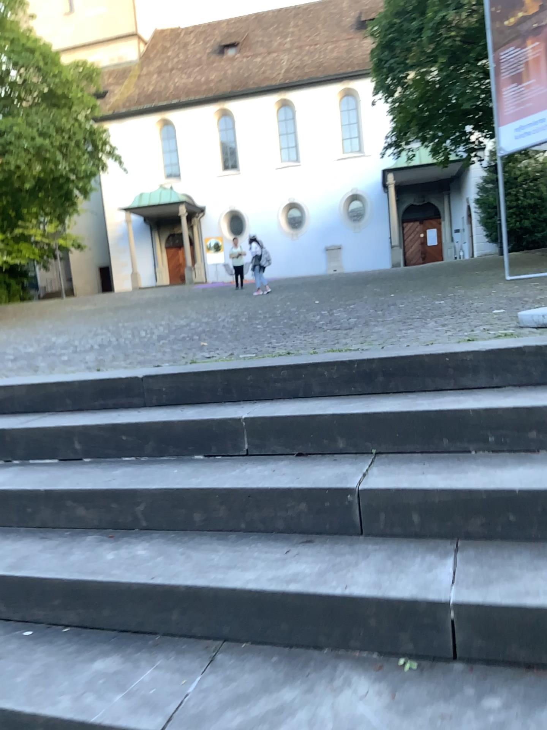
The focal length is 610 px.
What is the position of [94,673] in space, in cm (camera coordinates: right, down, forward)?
(-43, 77, 148)

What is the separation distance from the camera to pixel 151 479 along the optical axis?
2010mm

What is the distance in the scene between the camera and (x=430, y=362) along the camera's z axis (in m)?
2.30

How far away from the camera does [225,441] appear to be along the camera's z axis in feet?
7.32

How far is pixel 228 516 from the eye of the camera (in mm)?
1868

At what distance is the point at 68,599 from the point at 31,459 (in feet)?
3.11

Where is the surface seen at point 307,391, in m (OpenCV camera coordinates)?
(0.14, 0.13, 2.40)

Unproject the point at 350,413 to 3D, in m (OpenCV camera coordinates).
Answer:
(0.27, 0.19, 2.09)

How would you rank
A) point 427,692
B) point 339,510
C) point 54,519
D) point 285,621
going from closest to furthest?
1. point 427,692
2. point 285,621
3. point 339,510
4. point 54,519

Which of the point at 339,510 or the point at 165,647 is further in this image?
the point at 339,510

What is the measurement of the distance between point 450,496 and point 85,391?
1800mm

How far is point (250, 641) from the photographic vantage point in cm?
152

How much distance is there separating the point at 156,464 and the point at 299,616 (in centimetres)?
89

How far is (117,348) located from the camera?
14.6 feet

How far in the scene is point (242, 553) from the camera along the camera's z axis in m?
1.73

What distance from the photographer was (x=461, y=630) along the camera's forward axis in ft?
4.40

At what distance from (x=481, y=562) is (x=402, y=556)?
0.66ft

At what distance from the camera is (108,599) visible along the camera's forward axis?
5.47 feet

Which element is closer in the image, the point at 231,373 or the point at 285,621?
the point at 285,621

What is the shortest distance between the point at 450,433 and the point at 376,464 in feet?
0.86

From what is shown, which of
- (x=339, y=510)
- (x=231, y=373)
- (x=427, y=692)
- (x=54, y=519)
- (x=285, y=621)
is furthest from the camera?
(x=231, y=373)

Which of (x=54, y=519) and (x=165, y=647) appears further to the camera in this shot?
(x=54, y=519)

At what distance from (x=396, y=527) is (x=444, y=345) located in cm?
94
